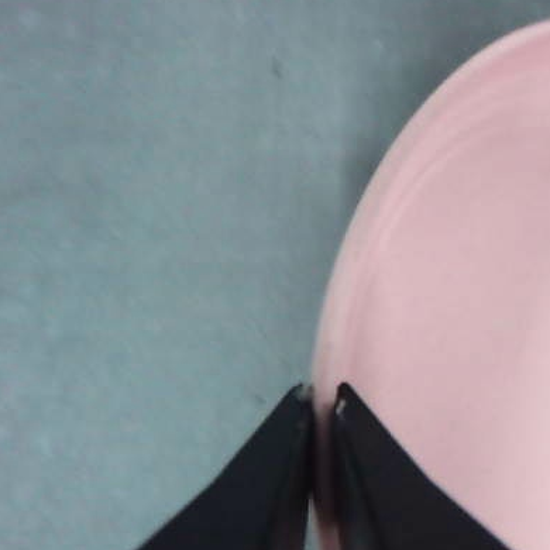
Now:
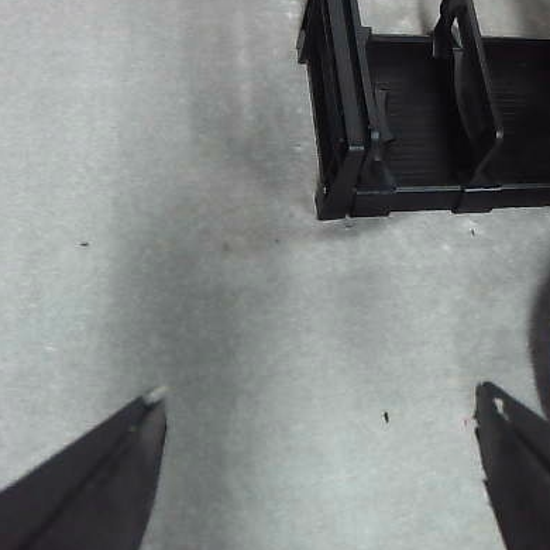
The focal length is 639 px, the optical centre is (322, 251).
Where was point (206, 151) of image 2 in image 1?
hidden
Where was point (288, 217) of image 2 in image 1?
hidden
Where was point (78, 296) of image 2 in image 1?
hidden
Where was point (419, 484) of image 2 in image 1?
out of view
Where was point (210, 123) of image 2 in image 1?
hidden
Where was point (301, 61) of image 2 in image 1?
hidden
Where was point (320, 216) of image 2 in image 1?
hidden
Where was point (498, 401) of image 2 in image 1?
on the gripper
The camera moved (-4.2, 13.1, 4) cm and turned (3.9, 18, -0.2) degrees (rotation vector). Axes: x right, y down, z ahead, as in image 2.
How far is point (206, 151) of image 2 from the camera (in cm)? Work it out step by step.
Match in image 1: hidden, so can't triangulate
Depth by eye ≈ 37.1 cm
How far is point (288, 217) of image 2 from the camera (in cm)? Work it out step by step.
Match in image 1: hidden, so can't triangulate
Depth by eye ≈ 36.5 cm
